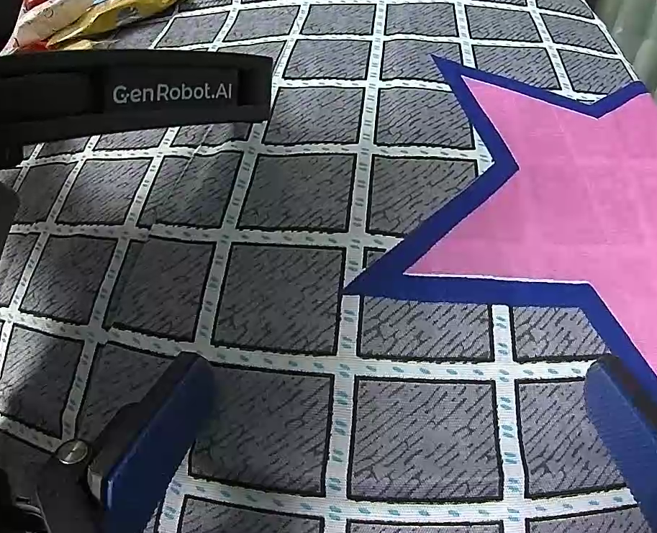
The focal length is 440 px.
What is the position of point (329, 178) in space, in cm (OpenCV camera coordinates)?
(0.0, -3.0, 14.8)

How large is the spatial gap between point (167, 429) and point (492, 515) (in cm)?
7.6

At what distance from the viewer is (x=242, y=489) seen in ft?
0.33

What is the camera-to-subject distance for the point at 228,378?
11.7 centimetres

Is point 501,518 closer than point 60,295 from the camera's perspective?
Yes

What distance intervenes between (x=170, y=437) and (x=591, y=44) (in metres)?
0.24

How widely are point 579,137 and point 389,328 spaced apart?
0.11 meters

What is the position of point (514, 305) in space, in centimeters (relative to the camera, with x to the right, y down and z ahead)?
(5.2, 1.2, 11.6)

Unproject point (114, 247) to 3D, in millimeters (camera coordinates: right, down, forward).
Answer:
(-77, -5, 145)

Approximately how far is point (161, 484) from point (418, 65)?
0.18 m

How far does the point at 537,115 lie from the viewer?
6.05 inches

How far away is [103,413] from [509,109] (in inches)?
7.04

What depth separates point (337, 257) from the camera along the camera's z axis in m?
0.13

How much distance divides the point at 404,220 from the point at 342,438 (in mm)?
68

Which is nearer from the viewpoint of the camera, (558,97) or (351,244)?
(351,244)

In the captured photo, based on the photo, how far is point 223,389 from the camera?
0.12 m

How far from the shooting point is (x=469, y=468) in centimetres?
9.6

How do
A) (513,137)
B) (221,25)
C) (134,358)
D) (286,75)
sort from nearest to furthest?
1. (134,358)
2. (513,137)
3. (286,75)
4. (221,25)

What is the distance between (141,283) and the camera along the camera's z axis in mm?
137

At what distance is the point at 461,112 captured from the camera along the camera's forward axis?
0.520 feet

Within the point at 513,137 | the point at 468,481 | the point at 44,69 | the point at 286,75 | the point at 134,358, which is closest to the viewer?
the point at 44,69

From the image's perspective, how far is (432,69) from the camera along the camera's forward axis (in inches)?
6.89

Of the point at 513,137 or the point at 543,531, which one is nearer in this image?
the point at 543,531
